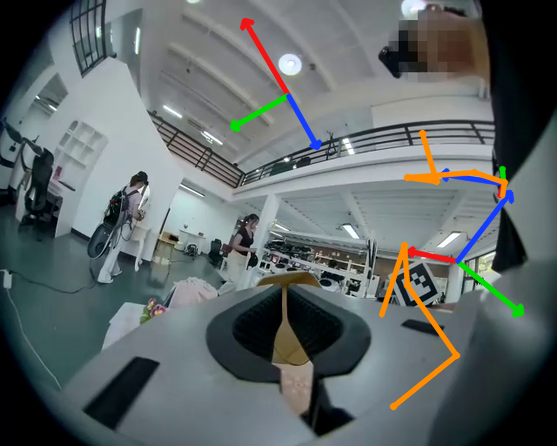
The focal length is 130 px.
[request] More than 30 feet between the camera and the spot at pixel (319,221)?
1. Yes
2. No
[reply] 2
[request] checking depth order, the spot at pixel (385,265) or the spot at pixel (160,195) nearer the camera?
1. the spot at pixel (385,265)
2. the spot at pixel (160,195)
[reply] 2
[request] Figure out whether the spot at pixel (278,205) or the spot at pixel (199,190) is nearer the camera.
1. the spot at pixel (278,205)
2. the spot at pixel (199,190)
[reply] 1
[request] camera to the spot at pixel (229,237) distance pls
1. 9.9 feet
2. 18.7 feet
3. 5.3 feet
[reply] 2
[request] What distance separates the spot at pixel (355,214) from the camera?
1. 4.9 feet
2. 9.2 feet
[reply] 2
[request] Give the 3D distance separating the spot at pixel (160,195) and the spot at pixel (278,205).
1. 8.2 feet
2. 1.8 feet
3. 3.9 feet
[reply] 1
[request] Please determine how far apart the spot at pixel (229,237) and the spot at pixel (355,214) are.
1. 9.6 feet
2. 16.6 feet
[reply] 2
